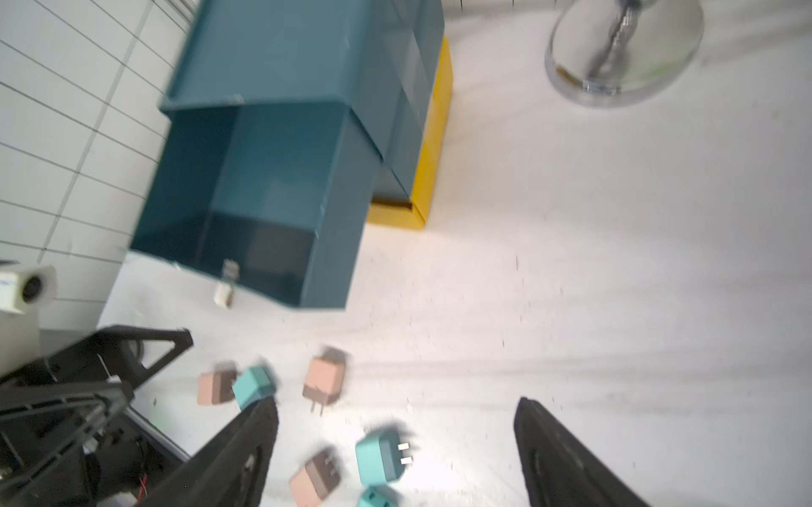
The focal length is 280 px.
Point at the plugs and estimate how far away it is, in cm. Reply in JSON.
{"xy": [325, 380], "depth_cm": 34.9}
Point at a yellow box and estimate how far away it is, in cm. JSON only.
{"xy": [435, 131], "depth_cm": 35.4}
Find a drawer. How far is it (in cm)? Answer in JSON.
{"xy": [271, 184], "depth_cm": 26.4}
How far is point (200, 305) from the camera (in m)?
0.478
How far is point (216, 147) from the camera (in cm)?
27.8
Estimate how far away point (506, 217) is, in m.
0.346
